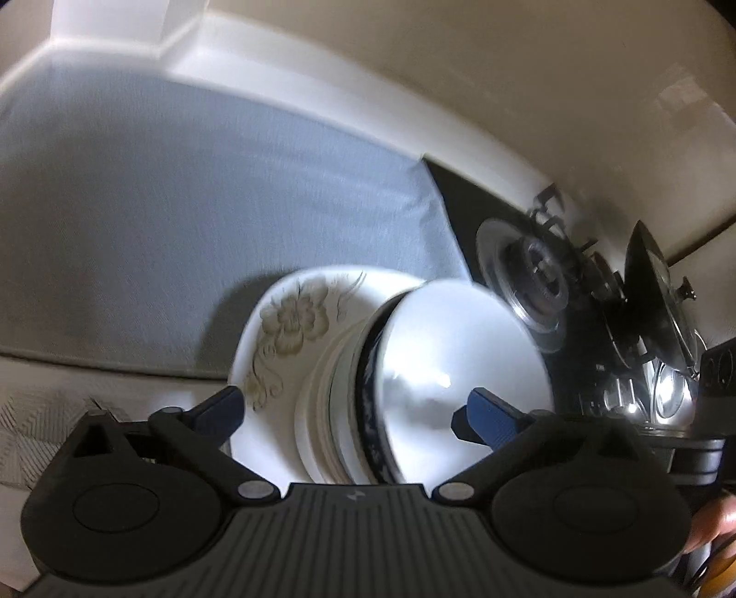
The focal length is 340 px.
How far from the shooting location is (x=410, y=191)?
0.38 m

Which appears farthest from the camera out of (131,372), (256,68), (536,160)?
(536,160)

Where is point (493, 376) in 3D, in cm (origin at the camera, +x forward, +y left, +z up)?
(18.0, -7.5, -3.9)

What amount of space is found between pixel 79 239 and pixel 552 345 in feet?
1.72

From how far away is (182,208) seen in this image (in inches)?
8.91

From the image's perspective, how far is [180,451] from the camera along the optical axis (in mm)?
70

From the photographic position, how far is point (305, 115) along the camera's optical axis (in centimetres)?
34.1

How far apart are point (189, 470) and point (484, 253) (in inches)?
16.38

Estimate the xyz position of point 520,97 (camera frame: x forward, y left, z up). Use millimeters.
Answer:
(454, -270, 353)

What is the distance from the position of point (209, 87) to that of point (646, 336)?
0.89 metres

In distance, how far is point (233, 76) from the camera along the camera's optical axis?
335 millimetres

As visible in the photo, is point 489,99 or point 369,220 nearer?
point 369,220

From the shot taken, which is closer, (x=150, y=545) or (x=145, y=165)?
(x=150, y=545)

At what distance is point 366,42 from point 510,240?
359mm

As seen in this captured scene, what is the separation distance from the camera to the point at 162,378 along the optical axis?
0.17 m

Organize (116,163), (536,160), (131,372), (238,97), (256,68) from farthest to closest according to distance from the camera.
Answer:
(536,160) → (256,68) → (238,97) → (116,163) → (131,372)

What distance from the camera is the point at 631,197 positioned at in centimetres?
64.0

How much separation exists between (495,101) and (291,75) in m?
0.33

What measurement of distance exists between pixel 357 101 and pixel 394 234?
0.26m

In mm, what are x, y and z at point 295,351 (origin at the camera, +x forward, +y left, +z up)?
(204, 39, -27)

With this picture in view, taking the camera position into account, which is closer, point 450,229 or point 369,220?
point 369,220

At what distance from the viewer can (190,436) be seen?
3.05 inches

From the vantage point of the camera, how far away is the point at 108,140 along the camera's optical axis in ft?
0.69
